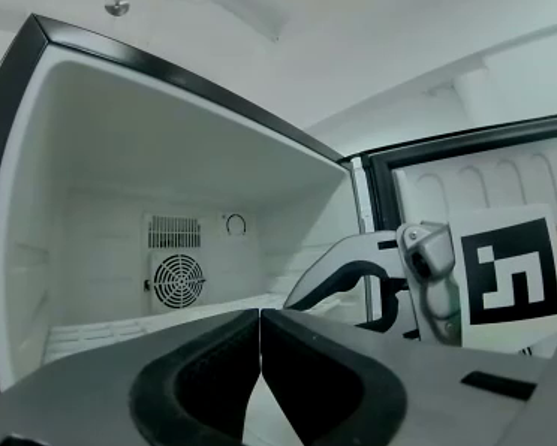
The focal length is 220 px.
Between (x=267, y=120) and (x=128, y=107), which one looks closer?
(x=128, y=107)

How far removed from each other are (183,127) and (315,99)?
2.556 m

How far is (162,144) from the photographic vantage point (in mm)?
204

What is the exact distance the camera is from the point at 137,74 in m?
0.125

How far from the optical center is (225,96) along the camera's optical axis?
0.615ft

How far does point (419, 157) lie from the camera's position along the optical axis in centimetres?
32.8

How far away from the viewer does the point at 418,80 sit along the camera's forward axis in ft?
5.431

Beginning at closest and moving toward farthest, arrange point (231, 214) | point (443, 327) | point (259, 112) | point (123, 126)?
point (443, 327)
point (123, 126)
point (259, 112)
point (231, 214)

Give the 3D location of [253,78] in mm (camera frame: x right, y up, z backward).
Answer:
(-334, 2105, -2891)

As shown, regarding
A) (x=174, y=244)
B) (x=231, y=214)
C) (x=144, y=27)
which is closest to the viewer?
(x=174, y=244)

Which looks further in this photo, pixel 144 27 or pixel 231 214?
pixel 144 27

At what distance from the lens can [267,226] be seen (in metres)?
0.478

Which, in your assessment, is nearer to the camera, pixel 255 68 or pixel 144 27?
pixel 144 27

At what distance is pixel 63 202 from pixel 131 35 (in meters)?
3.371

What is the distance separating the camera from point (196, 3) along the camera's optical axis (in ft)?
6.003

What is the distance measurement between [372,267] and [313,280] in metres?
0.048

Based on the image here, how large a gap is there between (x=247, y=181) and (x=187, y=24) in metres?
3.157

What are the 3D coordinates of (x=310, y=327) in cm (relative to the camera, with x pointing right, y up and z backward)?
(1.4, -4.3, -9.1)

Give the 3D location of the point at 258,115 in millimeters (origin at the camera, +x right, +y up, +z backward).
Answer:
(-20, 113, -220)

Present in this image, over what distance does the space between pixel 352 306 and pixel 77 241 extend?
0.410 m

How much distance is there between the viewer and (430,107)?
2800 millimetres

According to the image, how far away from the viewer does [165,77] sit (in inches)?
5.54

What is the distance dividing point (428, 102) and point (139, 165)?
393.8 cm
